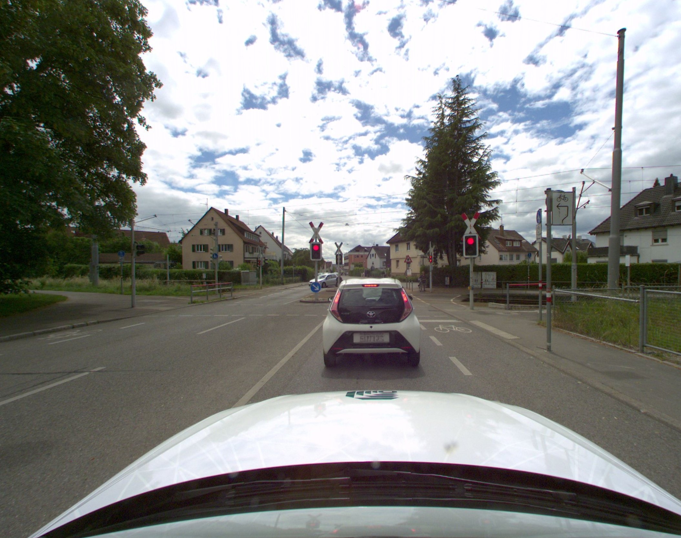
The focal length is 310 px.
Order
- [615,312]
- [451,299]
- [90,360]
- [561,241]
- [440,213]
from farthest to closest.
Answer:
1. [561,241]
2. [440,213]
3. [451,299]
4. [615,312]
5. [90,360]

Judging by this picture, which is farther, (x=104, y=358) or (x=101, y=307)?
(x=101, y=307)

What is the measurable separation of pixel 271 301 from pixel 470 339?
13754 mm

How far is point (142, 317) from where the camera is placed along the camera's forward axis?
12.6 m

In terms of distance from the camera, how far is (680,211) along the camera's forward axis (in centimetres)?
2754

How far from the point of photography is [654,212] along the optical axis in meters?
29.6

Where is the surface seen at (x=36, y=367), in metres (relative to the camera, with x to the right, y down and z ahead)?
(-5.28, 1.70, 5.97)

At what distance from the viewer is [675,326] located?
21.5ft

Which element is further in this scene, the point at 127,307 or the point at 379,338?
the point at 127,307

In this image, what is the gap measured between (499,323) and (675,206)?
115 ft

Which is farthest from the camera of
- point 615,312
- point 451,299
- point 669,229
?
point 669,229

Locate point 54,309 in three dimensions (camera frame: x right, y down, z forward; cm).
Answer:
(-1199, 169, 1434)

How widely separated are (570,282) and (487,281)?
22.5ft

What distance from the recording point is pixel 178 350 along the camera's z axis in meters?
6.72

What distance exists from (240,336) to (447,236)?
23.5 metres

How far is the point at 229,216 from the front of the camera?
64508 millimetres

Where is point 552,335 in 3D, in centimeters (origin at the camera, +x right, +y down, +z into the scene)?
(497, 154, 689)

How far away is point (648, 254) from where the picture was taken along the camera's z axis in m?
29.3

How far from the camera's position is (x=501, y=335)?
7252 millimetres

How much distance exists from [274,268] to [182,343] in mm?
48779

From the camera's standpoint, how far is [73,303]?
55.6ft

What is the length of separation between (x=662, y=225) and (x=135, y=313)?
139ft

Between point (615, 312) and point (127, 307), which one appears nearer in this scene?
point (615, 312)
